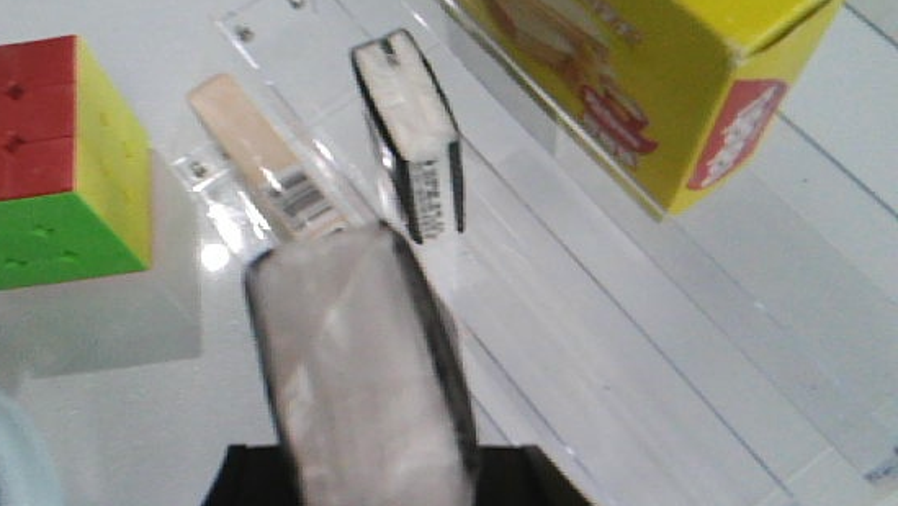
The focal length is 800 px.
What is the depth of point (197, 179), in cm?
45.9
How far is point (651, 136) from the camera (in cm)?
24.1
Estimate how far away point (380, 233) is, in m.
0.10
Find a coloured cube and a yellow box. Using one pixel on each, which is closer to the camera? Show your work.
Coloured cube: at (20, 174), depth ≈ 36.4 cm
Yellow box: at (671, 30), depth ≈ 20.2 cm
Compare the depths: 20.2 < 36.4
Closer: yellow box
